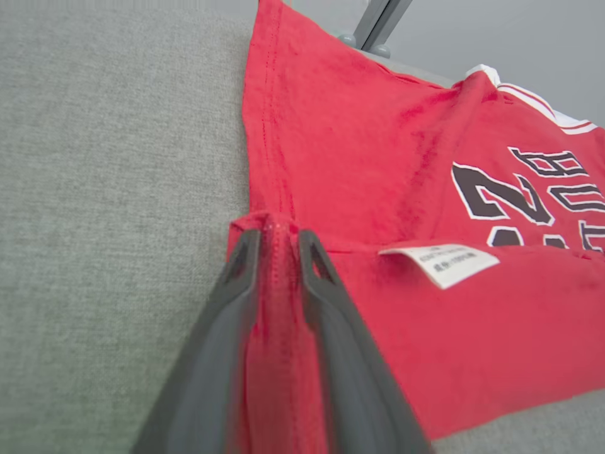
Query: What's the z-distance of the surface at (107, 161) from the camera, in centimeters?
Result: Estimated at 12.5 centimeters.
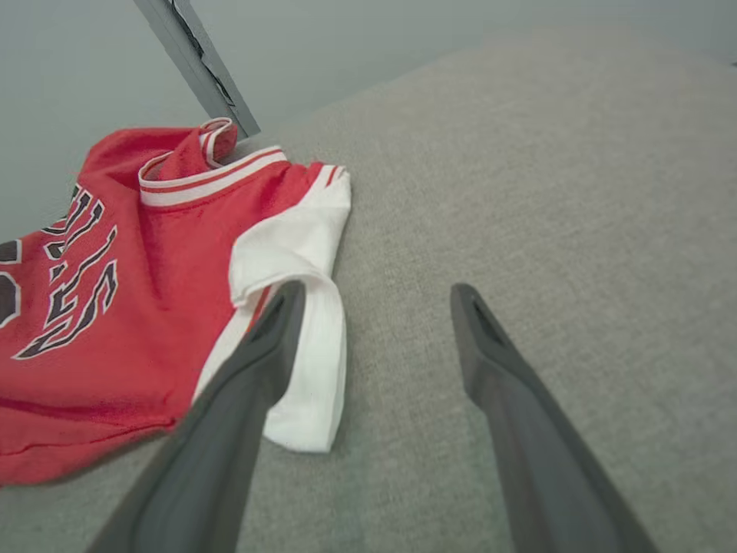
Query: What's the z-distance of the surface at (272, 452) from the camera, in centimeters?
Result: Estimated at 14.6 centimeters.
